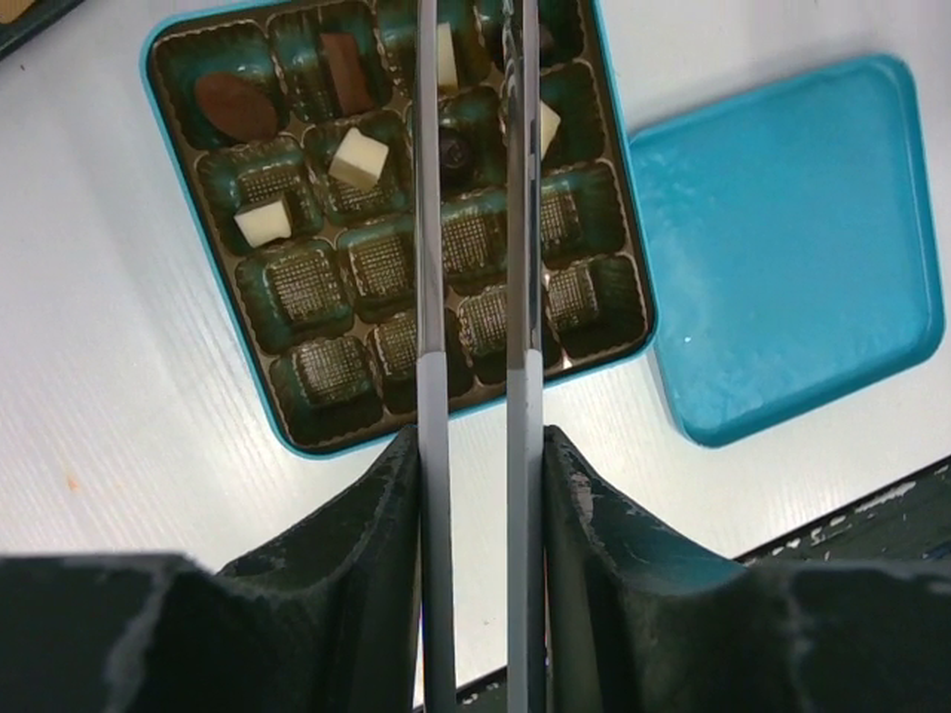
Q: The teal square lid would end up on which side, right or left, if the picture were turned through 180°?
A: left
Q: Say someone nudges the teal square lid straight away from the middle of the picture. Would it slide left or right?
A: right
